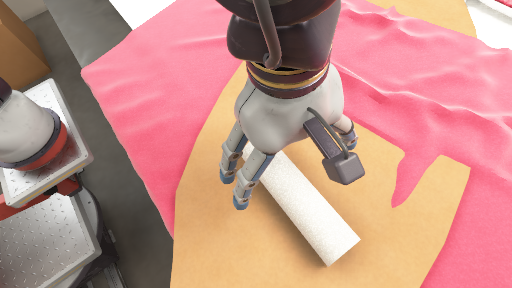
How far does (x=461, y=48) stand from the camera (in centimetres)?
53.9

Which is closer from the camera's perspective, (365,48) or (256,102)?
(256,102)

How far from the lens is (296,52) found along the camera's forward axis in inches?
5.95

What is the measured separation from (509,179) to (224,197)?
1.395 ft

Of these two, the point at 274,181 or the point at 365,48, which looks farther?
the point at 365,48

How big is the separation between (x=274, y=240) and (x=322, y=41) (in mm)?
322

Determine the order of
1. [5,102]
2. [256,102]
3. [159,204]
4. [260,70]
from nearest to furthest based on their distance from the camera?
[260,70], [256,102], [159,204], [5,102]

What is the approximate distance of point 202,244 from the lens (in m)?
0.417

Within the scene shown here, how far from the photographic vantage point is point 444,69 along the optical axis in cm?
51.5

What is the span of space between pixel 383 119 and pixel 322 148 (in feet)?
1.089

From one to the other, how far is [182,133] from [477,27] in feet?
2.063

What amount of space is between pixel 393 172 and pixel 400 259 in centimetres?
12.7

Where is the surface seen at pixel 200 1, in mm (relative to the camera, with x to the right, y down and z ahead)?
(-141, -362, 716)

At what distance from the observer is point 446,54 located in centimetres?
53.7

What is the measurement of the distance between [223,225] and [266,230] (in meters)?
0.066

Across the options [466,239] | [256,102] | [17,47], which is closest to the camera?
[256,102]

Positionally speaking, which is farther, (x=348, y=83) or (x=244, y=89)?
(x=348, y=83)

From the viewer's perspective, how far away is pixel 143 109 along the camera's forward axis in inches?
22.53

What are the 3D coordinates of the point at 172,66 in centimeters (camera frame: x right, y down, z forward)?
(-18.2, -16.9, 61.4)

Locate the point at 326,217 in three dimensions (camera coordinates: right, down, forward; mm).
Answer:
(91, 94, 362)

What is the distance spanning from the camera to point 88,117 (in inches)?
60.28

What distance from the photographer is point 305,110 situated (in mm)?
207

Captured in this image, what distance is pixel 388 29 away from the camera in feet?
1.878
